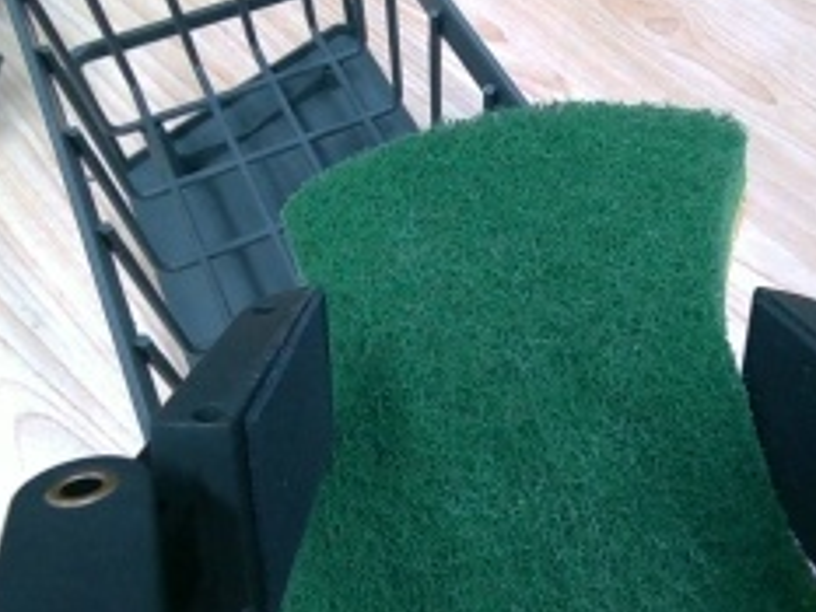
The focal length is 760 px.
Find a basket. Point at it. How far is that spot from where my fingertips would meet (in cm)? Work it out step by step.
Where the fingertips would meet: at (535, 362), depth ≈ 11.2 cm
Basket: at (243, 1), depth ≈ 22.8 cm
Forward = object depth - fingertip depth = 22.8 - 11.2 = 11.6 cm
Right of the fingertips ≈ -7.8 cm
Down from the fingertips ≈ -10.2 cm
Distance = √(forward² + right² + down²) = √(11.6² + (-7.8)² + (-10.2)²) = 17.3 cm
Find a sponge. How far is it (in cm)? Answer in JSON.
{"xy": [555, 585], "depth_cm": 8.8}
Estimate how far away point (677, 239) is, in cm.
11.4
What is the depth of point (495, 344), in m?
0.105
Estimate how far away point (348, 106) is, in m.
0.245
